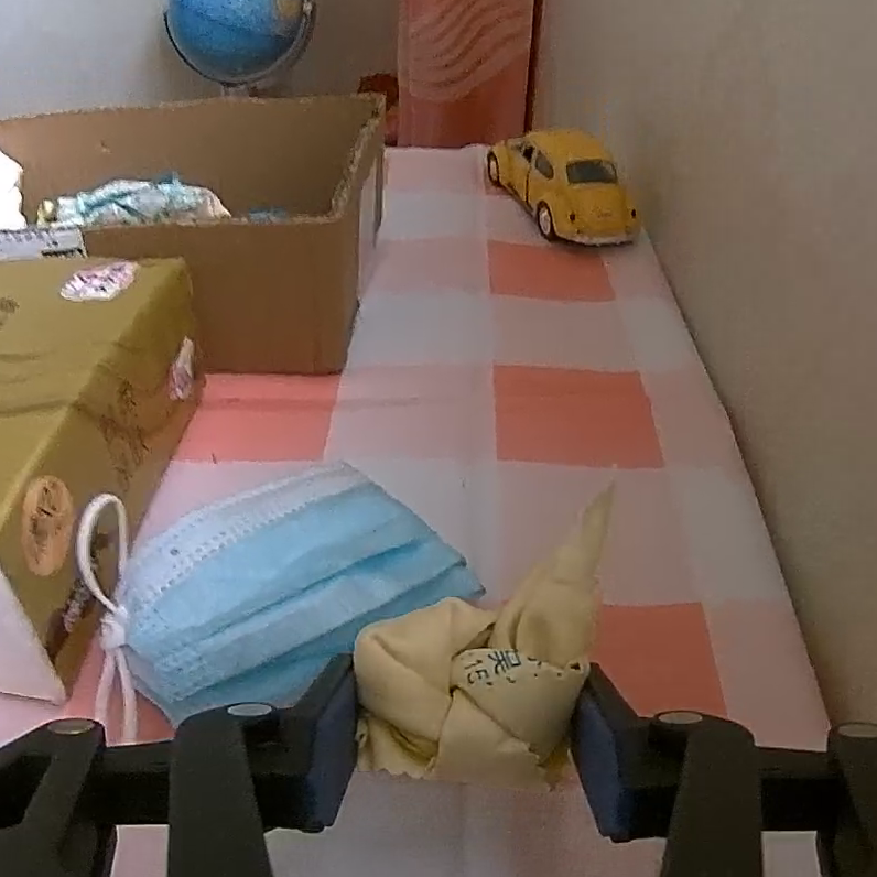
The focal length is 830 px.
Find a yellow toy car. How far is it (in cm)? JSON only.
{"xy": [560, 172], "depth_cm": 37.9}
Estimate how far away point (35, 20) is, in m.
1.048
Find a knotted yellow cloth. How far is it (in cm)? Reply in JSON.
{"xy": [468, 694], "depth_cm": 13.1}
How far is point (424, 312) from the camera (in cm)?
33.3
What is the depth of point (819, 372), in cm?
22.4
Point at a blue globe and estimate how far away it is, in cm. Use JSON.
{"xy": [241, 8], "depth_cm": 91.9}
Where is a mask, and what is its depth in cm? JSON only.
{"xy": [253, 589], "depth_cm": 18.5}
